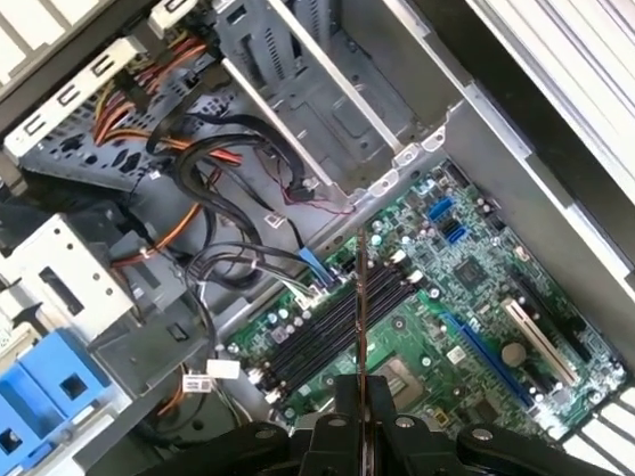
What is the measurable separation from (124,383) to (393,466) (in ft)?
0.597

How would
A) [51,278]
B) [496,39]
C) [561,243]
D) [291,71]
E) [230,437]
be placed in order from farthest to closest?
[291,71] > [561,243] > [51,278] > [496,39] > [230,437]

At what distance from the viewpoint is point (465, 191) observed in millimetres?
365

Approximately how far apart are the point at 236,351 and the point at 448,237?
7.73 inches

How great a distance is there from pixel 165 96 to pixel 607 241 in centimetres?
26.9

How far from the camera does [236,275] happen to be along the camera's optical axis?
0.384 meters

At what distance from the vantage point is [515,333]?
1.197 ft

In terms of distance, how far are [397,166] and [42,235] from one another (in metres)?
0.182

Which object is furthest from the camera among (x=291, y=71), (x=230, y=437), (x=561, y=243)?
(x=291, y=71)

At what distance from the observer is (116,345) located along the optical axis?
254 millimetres

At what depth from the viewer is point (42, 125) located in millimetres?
221

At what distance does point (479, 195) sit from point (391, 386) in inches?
6.81

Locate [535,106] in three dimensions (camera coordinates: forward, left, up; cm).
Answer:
(20.9, -10.2, 6.2)

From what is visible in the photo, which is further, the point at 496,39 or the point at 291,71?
the point at 291,71

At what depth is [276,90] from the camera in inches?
14.56

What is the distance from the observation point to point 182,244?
14.83 inches

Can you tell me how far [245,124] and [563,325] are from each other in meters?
0.297

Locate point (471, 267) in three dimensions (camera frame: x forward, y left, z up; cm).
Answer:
(36.4, -12.6, -2.4)

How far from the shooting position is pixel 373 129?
38.1 cm

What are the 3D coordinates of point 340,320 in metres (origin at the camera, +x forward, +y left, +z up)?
(0.363, -0.019, -0.067)

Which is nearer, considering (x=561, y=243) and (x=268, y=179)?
(x=561, y=243)

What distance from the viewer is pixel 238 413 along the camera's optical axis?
1.211ft

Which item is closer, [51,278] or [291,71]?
[51,278]
